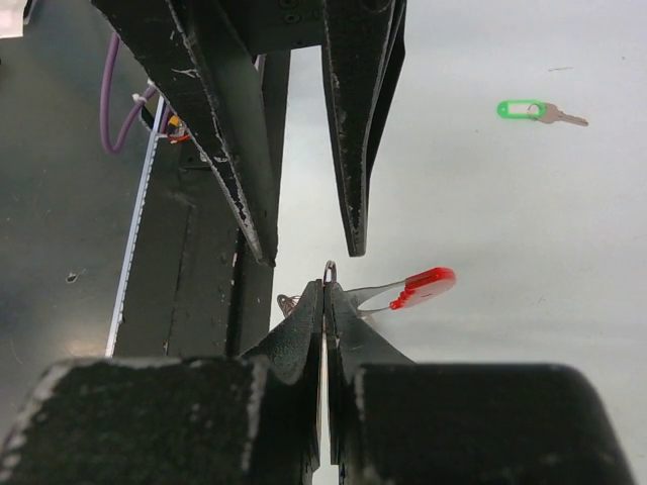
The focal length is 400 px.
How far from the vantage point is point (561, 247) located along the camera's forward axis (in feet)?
1.25

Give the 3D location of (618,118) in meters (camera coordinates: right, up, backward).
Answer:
(0.309, 0.135, -0.417)

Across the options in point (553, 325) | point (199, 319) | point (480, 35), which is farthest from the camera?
point (480, 35)

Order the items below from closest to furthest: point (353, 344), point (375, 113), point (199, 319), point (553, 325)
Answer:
1. point (353, 344)
2. point (375, 113)
3. point (553, 325)
4. point (199, 319)

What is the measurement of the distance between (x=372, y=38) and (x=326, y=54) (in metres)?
0.01

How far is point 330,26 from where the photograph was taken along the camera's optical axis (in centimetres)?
9.7

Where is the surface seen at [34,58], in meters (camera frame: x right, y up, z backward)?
(-0.420, 0.268, -0.561)

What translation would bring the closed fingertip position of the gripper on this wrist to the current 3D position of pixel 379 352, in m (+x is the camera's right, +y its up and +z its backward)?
(0.012, -0.005, 0.067)

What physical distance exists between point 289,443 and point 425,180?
0.40 m

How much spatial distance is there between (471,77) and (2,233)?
0.59 meters

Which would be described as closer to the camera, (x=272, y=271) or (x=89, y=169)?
(x=272, y=271)

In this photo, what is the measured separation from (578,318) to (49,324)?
53.3 cm

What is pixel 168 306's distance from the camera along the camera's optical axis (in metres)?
0.41

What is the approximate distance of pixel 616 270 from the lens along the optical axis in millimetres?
367

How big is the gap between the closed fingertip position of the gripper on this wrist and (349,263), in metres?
0.25

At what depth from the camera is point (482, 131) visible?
43.3 centimetres

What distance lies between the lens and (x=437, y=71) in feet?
1.53

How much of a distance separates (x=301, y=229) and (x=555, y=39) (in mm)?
373

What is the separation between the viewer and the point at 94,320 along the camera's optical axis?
415 mm

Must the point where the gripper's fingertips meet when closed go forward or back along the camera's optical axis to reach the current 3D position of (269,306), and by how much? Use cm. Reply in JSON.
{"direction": "forward", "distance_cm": 25.0}

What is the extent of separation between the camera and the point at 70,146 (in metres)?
0.50

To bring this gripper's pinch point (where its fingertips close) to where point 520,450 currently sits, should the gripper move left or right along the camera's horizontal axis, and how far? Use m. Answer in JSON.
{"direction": "right", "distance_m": 0.016}

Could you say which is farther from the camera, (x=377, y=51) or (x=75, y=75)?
(x=75, y=75)

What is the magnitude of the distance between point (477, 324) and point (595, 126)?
0.25m

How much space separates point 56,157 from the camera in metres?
0.50

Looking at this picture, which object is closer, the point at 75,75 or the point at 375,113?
the point at 375,113

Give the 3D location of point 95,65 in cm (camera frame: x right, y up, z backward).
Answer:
(-32.3, 25.0, -54.2)
